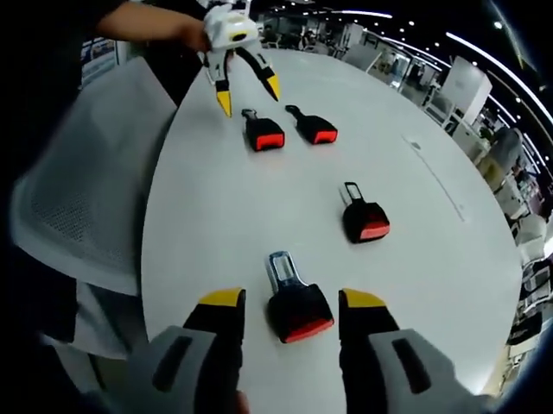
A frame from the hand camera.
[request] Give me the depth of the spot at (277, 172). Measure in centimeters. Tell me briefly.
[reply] 25.6 centimetres or so.
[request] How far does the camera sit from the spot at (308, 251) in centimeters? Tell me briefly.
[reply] 19.5 centimetres.
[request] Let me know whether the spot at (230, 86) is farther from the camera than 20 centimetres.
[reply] Yes.
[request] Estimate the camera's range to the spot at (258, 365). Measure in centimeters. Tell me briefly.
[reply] Around 12.3 centimetres.
